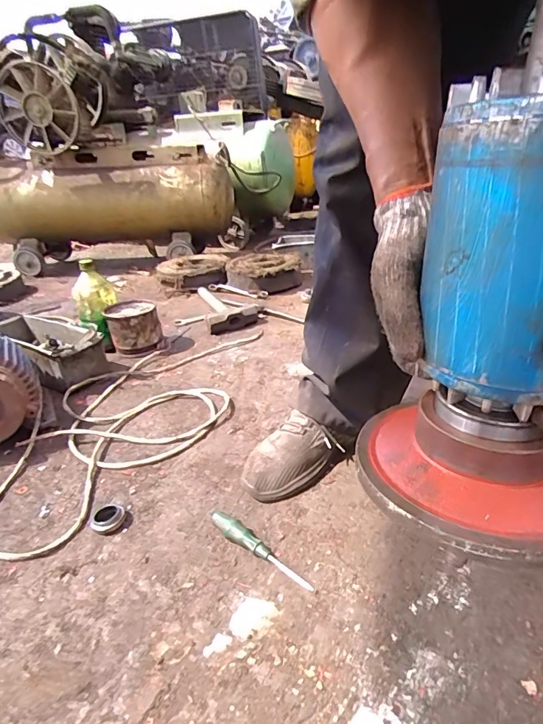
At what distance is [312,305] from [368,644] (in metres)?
0.40

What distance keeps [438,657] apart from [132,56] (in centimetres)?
216.7

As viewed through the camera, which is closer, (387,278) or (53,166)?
(387,278)

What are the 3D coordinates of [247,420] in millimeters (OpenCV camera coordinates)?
(-40, 105, 766)

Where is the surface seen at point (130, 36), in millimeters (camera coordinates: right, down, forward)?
(-548, -1268, 1852)

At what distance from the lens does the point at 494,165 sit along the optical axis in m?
0.23

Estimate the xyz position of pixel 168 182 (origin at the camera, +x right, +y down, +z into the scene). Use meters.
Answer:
(-0.345, -0.604, 1.551)

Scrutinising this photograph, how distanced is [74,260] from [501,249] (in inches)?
76.60

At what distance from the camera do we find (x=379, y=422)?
1.335 ft

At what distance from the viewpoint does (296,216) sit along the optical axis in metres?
2.24

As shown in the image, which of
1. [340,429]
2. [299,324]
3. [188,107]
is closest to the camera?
[340,429]

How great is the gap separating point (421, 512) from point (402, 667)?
0.616 feet

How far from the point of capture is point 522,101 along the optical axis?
0.22m

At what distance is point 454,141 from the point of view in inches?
10.02

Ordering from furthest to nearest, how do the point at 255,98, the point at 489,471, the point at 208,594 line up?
1. the point at 255,98
2. the point at 208,594
3. the point at 489,471

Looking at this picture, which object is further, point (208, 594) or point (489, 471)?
point (208, 594)

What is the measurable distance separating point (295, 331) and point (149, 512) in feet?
2.08

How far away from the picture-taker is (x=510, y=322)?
248mm

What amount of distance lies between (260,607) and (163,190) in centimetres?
143.2

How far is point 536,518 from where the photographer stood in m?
0.28

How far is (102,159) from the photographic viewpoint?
5.110ft

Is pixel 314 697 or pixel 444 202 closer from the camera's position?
pixel 444 202

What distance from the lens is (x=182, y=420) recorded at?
0.78 meters
